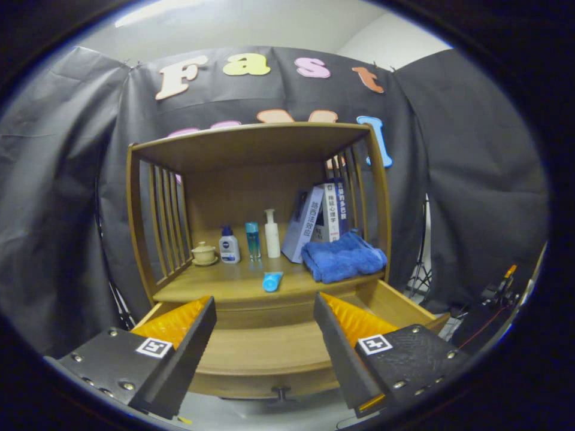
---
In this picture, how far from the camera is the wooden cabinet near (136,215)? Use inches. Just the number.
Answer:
12.8
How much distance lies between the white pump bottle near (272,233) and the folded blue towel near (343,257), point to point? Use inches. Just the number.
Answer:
12.1
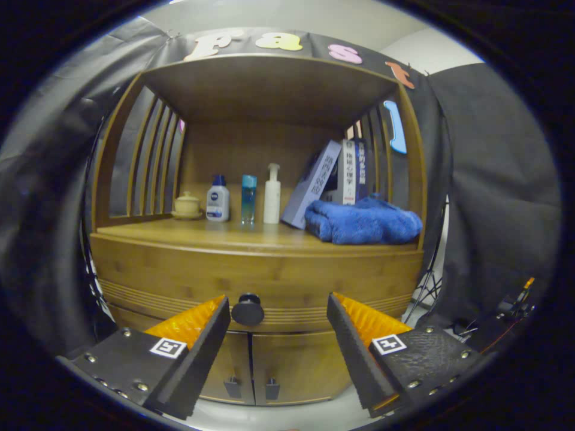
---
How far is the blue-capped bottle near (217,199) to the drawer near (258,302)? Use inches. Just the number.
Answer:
13.7
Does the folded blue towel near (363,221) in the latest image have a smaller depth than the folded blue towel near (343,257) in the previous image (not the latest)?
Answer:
Yes
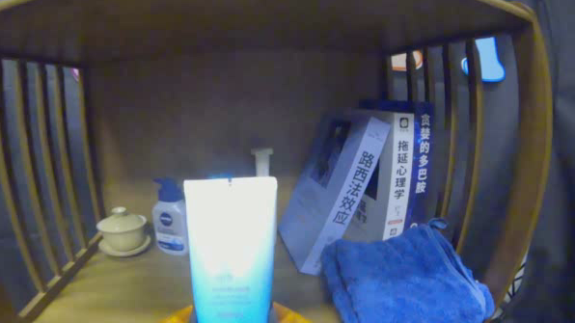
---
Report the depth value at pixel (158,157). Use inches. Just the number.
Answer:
20.4
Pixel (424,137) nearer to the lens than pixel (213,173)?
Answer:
Yes
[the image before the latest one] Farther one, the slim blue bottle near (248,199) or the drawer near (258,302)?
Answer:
slim blue bottle
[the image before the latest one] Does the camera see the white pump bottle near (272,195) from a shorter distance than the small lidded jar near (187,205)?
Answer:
No
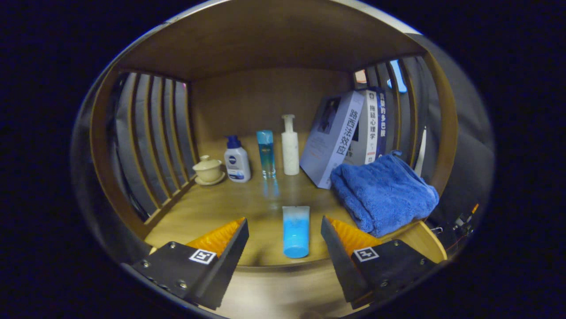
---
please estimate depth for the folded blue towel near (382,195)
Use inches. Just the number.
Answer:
6.8
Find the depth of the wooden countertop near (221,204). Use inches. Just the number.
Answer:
10.9
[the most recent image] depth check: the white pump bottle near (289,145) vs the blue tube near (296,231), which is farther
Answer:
white pump bottle
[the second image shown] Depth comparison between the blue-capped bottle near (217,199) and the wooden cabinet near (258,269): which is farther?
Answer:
blue-capped bottle
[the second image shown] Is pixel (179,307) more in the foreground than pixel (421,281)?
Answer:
Yes
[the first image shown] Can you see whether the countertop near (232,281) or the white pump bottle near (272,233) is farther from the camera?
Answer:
white pump bottle
